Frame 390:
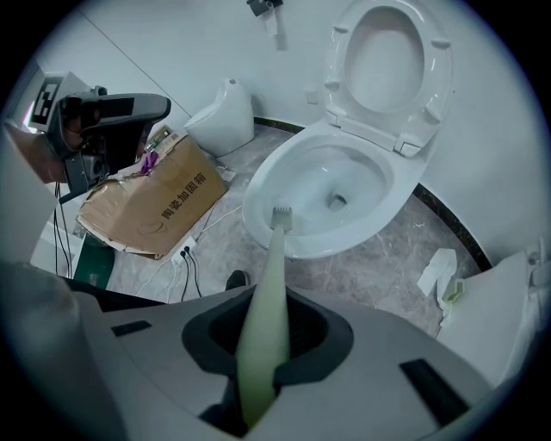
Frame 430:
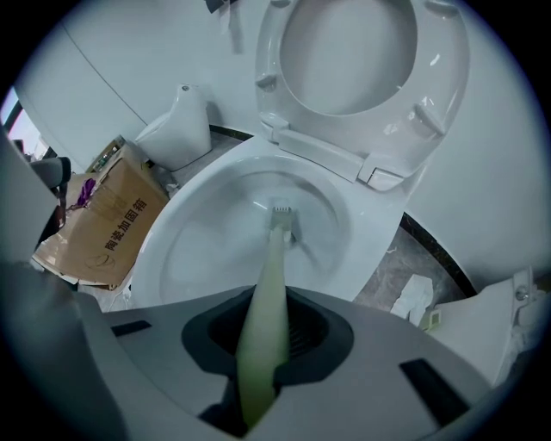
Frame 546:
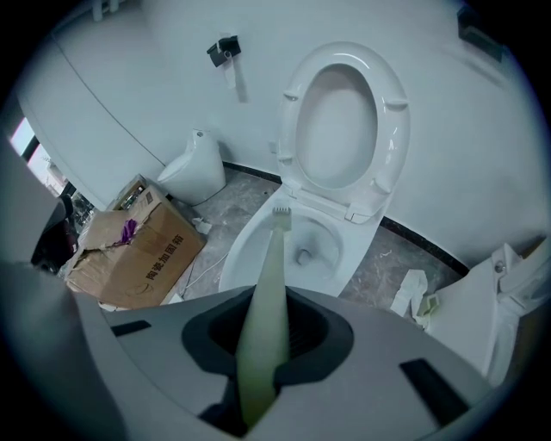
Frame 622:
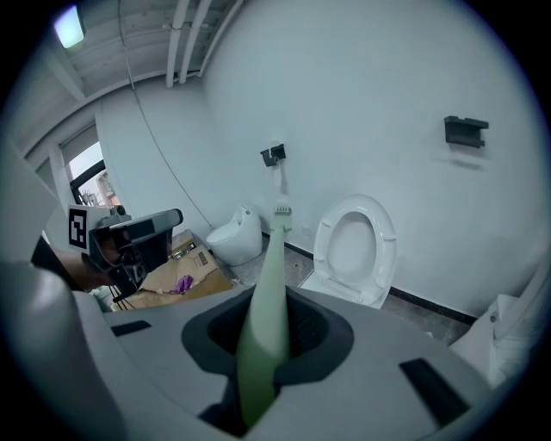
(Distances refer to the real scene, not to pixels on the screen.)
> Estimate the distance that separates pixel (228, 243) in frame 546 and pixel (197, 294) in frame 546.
41.4 centimeters
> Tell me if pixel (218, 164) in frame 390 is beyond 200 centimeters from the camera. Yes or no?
no
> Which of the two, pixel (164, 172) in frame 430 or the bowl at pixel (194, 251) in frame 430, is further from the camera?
pixel (164, 172) in frame 430
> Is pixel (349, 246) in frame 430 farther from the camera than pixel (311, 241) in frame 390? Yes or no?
no
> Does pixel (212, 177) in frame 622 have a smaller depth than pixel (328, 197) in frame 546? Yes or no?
no
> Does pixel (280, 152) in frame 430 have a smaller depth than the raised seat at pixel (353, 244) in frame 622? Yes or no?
yes
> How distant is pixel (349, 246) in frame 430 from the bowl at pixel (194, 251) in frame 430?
30.0 centimeters
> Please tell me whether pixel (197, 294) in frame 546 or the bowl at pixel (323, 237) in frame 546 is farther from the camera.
pixel (197, 294) in frame 546
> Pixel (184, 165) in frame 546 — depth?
91.4 centimeters
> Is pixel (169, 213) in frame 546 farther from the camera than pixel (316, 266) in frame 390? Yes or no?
yes
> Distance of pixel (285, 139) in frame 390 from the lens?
106.0 centimeters
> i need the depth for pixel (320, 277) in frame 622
62.5 centimeters
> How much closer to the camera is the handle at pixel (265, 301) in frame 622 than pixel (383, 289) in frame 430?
34.0 centimeters
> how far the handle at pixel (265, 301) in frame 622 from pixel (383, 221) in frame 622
47.4 centimeters
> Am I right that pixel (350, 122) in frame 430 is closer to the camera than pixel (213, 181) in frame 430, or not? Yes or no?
yes
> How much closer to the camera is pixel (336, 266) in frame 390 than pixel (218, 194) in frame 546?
75.2 centimeters
